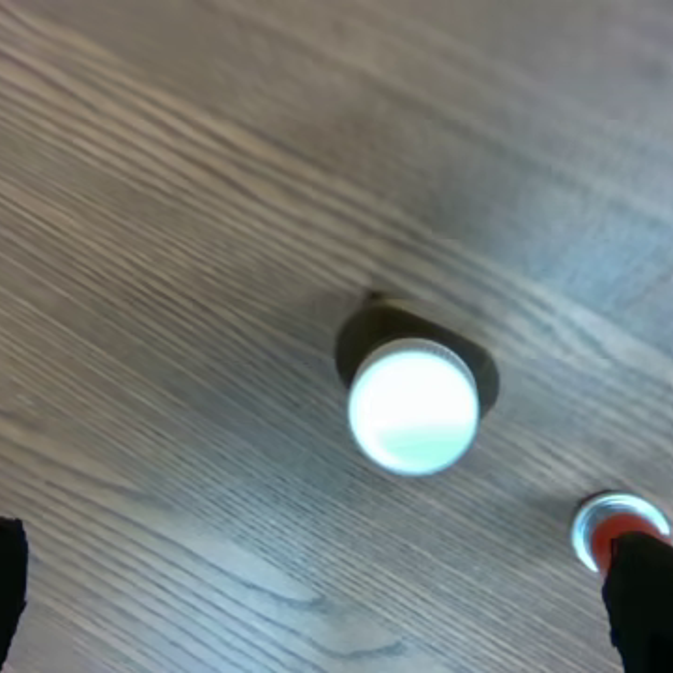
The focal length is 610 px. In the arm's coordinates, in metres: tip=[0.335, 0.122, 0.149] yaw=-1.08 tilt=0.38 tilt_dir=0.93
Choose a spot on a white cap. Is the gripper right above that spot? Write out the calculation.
White cap: pixel (414, 393)
Going straight down, the gripper lands at: (348, 450)
Offset right in the image: about 0.016 m
Offset up in the image: about 0.014 m
Image right, in the arm's axes = (cos(yaw), sin(yaw)) = (cos(-1.08), sin(-1.08)) = (0.471, -0.882)
Image up, in the arm's axes = (-sin(yaw), cos(yaw)) = (0.882, 0.471)
Move = offset right * image right + offset up * image up = 0.016 * (0.471, -0.882) + 0.014 * (0.882, 0.471) = (0.020, -0.008) m
New position = tip + move = (0.335, 0.122) + (0.020, -0.008) = (0.355, 0.114) m
Length of the move = sqrt(0.020^2 + (-0.008)^2) = 0.022 m
Lined up (within 0.02 m)? 0.022 >= 0.02, so no
